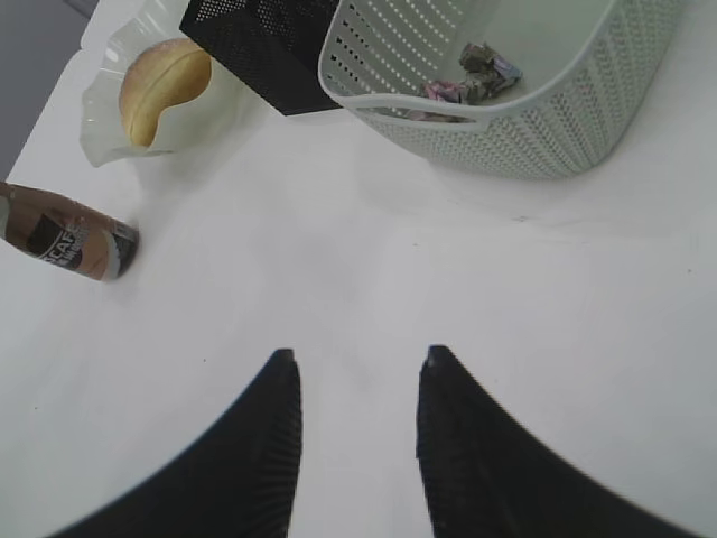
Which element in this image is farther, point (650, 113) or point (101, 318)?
point (101, 318)

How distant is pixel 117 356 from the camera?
0.463 meters

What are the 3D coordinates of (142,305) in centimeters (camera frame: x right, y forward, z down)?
(-18.5, 46.9, 4.9)

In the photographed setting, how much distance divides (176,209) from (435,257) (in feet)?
0.908

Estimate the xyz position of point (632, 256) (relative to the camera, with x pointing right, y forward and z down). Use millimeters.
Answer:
(126, 257, 4)

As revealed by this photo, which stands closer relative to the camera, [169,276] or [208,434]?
[208,434]

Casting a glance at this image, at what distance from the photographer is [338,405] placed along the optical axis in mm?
319

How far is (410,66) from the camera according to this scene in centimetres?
34.7

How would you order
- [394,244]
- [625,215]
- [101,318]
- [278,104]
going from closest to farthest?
[625,215] < [394,244] < [278,104] < [101,318]

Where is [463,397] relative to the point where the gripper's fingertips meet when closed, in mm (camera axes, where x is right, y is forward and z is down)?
(19, -28, 0)

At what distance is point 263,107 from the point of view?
479mm

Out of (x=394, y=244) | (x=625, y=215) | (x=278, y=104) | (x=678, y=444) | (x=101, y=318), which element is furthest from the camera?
(x=101, y=318)

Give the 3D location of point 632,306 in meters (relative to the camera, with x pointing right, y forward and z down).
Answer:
(0.122, 0.249, 0.027)

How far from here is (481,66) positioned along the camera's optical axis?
0.319 m

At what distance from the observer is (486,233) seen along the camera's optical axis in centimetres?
30.6

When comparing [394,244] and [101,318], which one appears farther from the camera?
[101,318]

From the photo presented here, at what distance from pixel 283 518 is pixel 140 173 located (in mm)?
521

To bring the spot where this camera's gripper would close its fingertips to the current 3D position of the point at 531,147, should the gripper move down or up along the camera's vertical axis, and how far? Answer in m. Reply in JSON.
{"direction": "up", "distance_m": 0.070}

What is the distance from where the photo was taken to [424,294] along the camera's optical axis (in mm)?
315

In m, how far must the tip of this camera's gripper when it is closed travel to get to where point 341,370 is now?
0.212

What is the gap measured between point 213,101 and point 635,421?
394 millimetres

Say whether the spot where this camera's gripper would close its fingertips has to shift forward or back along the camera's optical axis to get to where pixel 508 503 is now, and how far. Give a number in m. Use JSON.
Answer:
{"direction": "back", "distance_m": 0.056}

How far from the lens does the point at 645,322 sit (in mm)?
243

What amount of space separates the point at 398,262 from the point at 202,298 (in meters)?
0.176

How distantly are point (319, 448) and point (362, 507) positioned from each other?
0.042m

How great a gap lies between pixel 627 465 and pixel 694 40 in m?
0.210

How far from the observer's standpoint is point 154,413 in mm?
409
